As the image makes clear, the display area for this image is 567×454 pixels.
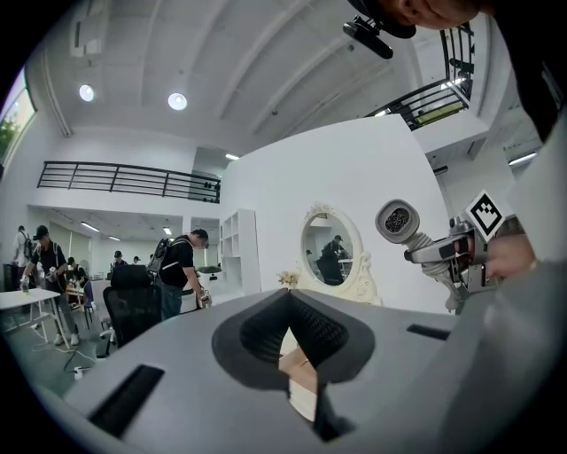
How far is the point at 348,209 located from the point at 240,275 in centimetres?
190.6

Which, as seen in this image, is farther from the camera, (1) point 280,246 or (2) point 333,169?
(1) point 280,246

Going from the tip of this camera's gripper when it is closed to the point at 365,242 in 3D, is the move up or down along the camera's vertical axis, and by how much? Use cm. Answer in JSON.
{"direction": "down", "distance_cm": 6.3}

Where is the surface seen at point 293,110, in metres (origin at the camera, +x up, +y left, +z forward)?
(4.103, -0.329, 3.923)

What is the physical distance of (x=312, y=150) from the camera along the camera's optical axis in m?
1.172

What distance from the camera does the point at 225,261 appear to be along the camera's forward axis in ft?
6.819

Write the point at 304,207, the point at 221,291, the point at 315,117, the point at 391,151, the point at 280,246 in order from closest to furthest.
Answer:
the point at 391,151, the point at 304,207, the point at 280,246, the point at 221,291, the point at 315,117

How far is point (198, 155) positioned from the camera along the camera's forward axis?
405.7 cm

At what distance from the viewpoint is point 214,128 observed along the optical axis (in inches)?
148.02

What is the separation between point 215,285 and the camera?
2.126 m

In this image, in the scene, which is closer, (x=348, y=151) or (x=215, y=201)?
(x=348, y=151)

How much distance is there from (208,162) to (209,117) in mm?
1693

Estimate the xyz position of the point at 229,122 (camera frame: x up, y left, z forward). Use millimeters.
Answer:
(3827, 2082, 4083)

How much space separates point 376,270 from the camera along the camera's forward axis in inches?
28.17

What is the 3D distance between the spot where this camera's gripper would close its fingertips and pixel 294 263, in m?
1.165

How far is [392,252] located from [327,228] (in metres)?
0.485

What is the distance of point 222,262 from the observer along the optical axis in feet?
7.279

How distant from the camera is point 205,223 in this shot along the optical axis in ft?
12.575

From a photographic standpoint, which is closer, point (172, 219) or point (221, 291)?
point (221, 291)

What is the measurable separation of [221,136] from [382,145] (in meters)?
5.030

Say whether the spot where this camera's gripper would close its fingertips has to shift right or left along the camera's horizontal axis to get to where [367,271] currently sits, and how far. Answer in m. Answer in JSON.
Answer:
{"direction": "right", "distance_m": 0.517}

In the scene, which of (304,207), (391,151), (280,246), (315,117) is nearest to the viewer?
(391,151)

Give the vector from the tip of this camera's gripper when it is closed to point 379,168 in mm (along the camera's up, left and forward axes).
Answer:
(426, -618, 621)

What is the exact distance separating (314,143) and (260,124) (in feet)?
14.794

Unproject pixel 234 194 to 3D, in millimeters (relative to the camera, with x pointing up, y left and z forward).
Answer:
(627, 1047, 2654)

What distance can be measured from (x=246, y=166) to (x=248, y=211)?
40.73 inches

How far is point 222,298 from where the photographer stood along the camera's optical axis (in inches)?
56.87
